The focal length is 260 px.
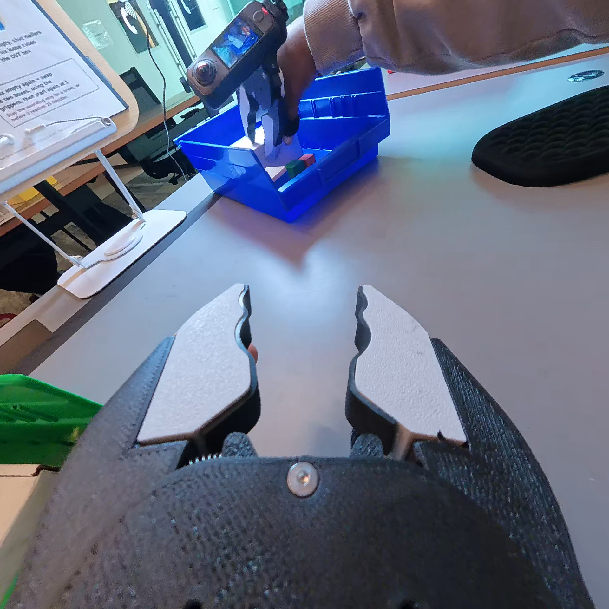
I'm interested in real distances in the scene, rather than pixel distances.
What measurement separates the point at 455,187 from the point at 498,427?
0.996 feet

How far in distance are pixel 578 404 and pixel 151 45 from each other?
587.8cm

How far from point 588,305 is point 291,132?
0.400 meters

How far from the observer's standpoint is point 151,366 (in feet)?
0.259

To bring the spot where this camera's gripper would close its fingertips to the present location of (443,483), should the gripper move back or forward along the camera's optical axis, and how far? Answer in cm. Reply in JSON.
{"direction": "back", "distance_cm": 9.5}

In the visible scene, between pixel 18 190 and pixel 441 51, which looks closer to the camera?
pixel 441 51

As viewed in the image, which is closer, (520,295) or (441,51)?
(520,295)

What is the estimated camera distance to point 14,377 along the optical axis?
13.5 cm

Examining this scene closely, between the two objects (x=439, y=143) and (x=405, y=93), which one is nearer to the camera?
(x=439, y=143)

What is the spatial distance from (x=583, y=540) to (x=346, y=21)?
0.439 metres

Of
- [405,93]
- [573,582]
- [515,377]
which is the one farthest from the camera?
[405,93]

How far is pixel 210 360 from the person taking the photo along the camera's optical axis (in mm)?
81

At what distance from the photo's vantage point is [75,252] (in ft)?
7.956

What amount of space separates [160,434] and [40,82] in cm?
52.7

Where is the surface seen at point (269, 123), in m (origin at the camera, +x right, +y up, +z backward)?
(-0.050, 0.258, -0.364)

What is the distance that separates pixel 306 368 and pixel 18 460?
263mm

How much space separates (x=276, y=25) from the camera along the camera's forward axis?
0.269 metres

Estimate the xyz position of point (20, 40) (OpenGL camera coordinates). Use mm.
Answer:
(-362, 337, -326)

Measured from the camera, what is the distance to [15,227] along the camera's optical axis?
3.871 feet

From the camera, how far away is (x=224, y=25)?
4542 millimetres

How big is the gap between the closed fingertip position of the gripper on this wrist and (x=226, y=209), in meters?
0.367

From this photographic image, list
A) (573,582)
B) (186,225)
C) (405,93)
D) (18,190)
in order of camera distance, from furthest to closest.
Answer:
(405,93) > (186,225) > (18,190) > (573,582)

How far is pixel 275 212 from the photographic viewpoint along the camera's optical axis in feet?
1.158

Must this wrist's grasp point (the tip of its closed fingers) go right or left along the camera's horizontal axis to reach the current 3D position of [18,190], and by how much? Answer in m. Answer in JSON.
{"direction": "left", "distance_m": 0.367}

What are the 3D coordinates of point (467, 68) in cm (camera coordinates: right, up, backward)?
(18.4, 26.7, -28.9)

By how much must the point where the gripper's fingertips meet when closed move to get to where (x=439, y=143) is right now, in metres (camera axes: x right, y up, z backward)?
(0.191, 0.217, -0.216)

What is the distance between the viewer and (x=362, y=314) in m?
0.104
